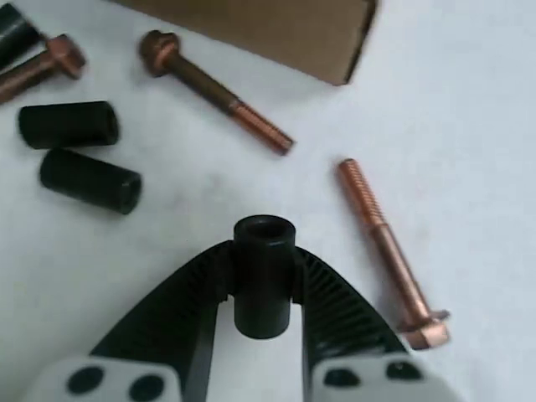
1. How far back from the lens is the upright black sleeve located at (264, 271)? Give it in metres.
0.119
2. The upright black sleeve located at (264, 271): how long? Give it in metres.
0.042
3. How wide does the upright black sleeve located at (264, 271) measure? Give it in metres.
0.019
